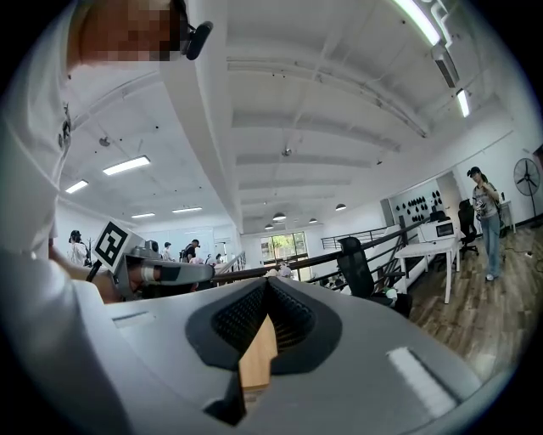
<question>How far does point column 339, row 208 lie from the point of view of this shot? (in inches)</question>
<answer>It's roughly 220.9 in from the lens.</answer>
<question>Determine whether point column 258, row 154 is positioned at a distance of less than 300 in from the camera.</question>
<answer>yes</answer>
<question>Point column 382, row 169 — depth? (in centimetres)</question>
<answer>Approximately 431.3 cm.</answer>
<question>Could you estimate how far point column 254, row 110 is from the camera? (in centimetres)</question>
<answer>That's 210.3 cm.</answer>
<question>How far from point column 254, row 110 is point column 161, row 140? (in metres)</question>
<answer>roughly 2.271 m</answer>
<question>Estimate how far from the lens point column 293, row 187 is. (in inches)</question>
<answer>229.3 in.</answer>
